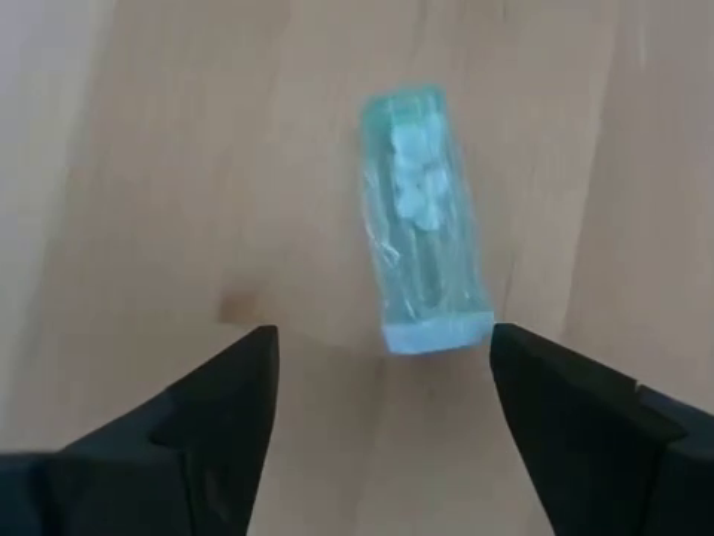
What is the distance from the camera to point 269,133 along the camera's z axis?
132mm

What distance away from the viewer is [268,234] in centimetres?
13.0

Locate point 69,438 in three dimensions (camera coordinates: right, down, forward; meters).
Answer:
(-0.075, 0.044, 0.123)

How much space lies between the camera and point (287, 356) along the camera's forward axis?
0.423ft

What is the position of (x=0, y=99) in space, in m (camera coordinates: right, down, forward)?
(-0.095, -0.045, 0.126)

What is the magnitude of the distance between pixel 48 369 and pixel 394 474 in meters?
0.095

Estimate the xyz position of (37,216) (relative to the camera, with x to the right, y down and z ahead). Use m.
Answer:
(-0.085, -0.014, 0.126)

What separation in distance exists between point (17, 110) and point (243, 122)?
6.0 cm

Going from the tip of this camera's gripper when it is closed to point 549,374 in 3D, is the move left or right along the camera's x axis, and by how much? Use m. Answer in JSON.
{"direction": "right", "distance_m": 0.024}

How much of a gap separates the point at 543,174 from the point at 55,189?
5.28 inches

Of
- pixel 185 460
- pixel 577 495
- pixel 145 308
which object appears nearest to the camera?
pixel 185 460

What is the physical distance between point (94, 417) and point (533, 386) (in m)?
0.108

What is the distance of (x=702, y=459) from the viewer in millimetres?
55

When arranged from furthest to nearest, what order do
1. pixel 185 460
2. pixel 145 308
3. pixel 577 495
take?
pixel 145 308 > pixel 577 495 > pixel 185 460

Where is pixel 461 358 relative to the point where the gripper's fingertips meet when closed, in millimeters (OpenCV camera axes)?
(19, 7, 24)

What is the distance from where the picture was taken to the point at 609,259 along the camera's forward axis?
0.452ft

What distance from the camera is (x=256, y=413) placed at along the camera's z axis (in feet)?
0.271

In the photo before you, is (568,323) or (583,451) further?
(568,323)

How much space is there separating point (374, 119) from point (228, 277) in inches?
2.27

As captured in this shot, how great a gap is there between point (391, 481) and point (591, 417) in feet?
0.232

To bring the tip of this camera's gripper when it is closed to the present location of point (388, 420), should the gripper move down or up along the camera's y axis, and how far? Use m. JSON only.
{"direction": "down", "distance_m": 0.023}

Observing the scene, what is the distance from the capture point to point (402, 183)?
123mm

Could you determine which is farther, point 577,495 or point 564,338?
point 564,338

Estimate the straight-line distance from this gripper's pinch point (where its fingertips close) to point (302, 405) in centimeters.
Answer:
3.6

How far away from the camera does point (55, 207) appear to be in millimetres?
126

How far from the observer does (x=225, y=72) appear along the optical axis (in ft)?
0.432
